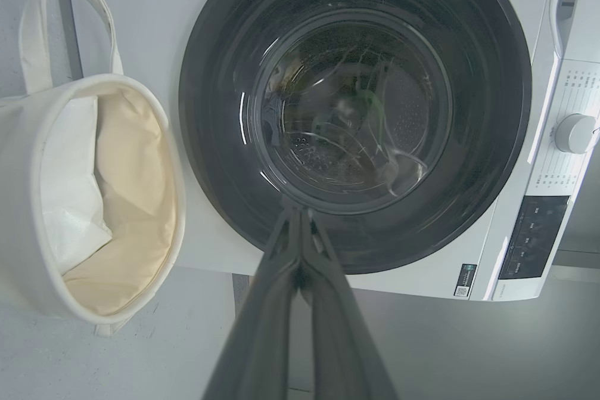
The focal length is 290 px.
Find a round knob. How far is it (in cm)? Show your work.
Pixel: (574, 134)
Opposite edges: (577, 114), (577, 153)
Size in the image = 153 - 114 = 39 px
True size: about 5.5 cm
Distance = focal length * true size / size in the image = 290 * 5.5 / 39 = 40.9 cm
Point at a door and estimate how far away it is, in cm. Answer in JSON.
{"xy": [487, 95], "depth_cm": 39.1}
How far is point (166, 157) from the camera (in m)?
0.402
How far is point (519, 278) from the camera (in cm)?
48.5
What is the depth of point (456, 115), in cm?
41.1
